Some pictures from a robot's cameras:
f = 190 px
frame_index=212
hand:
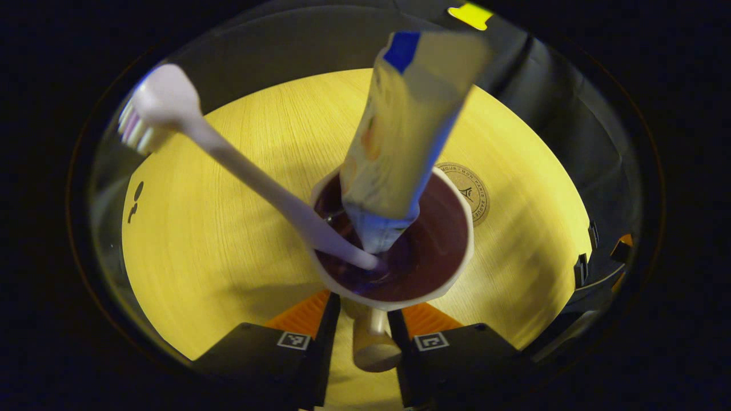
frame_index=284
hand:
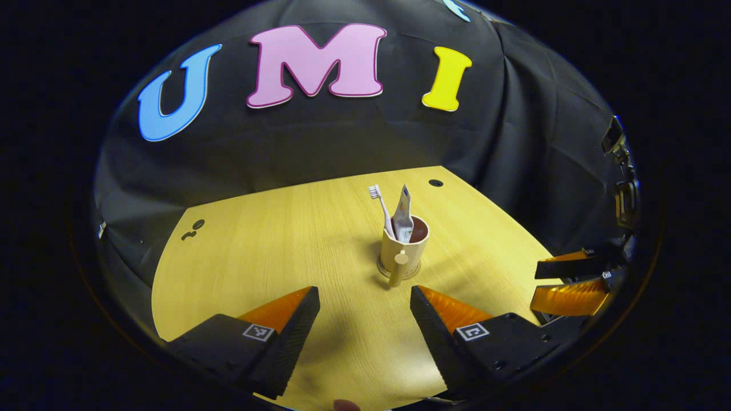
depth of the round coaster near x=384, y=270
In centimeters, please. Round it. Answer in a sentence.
The camera is separated from the round coaster near x=384, y=270 by 34 centimeters.
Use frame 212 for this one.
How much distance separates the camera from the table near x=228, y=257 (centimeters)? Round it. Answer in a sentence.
The table near x=228, y=257 lies at roughly 15 centimeters from the camera.
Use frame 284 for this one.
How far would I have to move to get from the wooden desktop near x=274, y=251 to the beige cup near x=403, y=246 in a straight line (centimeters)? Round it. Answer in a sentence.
A string stretched from the wooden desktop near x=274, y=251 to the beige cup near x=403, y=246 would measure 28 centimeters.
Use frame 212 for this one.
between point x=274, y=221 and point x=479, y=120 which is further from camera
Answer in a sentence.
Between point x=274, y=221 and point x=479, y=120, the more distant from the lens is point x=479, y=120.
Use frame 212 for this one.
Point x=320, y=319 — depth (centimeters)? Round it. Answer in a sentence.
From the lens, point x=320, y=319 is about 9 centimeters away.
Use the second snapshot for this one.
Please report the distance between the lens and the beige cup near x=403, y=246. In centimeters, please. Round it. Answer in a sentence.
In camera coordinates, the beige cup near x=403, y=246 has a depth of 28 centimeters.
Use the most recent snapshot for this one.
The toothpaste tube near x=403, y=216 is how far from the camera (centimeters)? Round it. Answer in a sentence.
Relative to the camera, the toothpaste tube near x=403, y=216 sits at a depth of 30 centimeters.
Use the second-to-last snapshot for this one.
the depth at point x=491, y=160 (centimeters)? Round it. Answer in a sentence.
The distance from the camera to point x=491, y=160 comes out to 23 centimeters.
